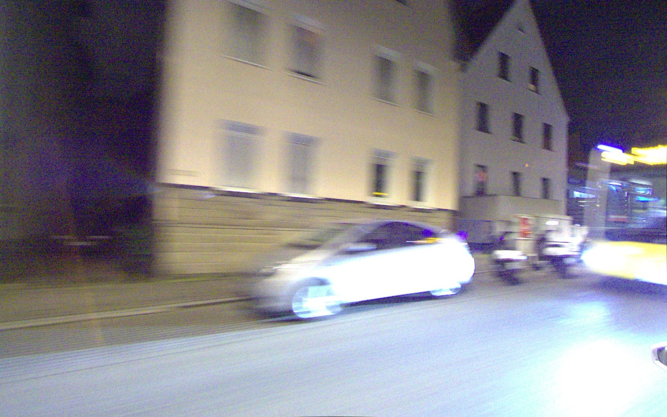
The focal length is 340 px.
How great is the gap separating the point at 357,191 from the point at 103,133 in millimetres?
19129

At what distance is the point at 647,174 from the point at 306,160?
7737mm

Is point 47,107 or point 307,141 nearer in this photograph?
point 307,141

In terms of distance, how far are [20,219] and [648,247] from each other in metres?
14.6

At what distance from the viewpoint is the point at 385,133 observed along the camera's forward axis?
10.6 m

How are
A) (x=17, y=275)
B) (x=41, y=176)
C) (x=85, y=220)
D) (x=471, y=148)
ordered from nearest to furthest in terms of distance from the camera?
(x=17, y=275) < (x=41, y=176) < (x=85, y=220) < (x=471, y=148)

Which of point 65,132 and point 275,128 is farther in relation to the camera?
point 65,132

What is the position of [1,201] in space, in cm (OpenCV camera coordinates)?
(-756, -21, 773)

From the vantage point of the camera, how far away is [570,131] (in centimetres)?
4713

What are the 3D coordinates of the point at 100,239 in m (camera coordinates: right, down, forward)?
(-7.68, 0.91, 11.16)

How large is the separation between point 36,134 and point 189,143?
18.8ft

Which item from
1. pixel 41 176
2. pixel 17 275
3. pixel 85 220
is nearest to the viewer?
pixel 17 275

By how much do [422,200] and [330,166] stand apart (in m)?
3.95

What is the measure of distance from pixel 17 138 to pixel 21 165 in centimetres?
79

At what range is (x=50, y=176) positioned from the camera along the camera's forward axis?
1165cm

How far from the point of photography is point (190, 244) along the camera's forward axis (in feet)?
25.5

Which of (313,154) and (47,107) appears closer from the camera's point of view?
(313,154)

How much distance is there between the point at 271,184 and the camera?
8.69m

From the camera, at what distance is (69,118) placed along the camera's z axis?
14142mm

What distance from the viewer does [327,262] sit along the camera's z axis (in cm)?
512

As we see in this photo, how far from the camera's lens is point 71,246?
10759 mm

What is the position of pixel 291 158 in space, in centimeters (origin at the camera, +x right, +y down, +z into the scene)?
(-122, -138, 928)

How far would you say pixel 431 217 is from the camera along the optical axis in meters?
11.7
